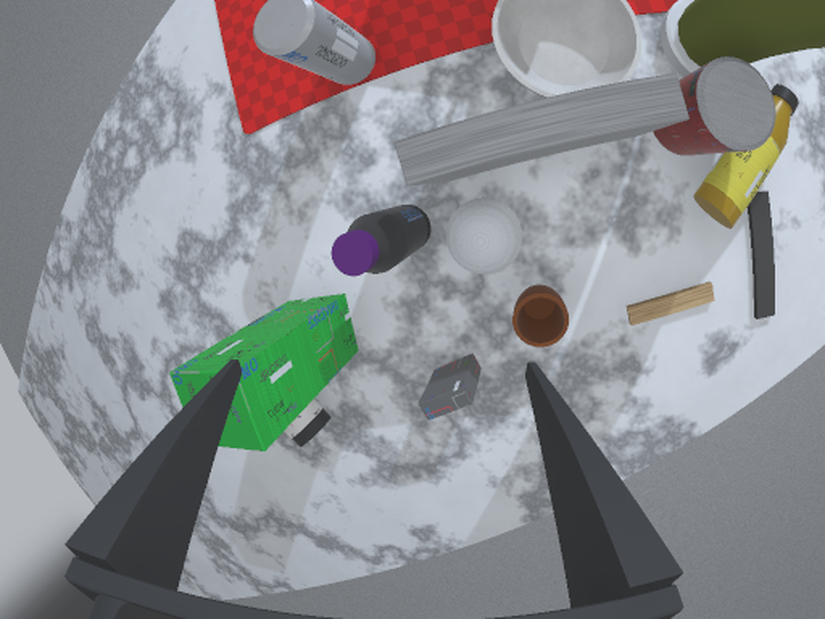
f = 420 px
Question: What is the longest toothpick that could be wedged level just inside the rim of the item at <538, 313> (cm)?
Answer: approximately 4.1 cm

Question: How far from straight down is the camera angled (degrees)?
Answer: approximately 24 degrees

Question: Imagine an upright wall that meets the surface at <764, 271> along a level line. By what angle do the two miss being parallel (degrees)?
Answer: approximately 88 degrees

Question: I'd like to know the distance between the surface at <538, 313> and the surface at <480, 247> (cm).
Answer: approximately 11.1 cm

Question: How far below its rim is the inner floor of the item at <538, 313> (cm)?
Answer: approximately 4.9 cm

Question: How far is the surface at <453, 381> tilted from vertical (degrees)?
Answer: approximately 1 degree

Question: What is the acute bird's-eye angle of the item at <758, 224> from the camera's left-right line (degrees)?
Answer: approximately 74 degrees

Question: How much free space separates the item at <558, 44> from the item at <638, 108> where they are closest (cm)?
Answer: approximately 0.5 cm

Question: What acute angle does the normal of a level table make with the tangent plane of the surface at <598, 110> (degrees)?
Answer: approximately 90 degrees

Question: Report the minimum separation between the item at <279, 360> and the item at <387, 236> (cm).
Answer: approximately 7.6 cm

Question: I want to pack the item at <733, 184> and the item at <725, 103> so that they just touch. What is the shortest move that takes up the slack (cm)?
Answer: approximately 1.2 cm

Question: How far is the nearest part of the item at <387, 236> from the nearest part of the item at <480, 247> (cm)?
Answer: approximately 2.1 cm

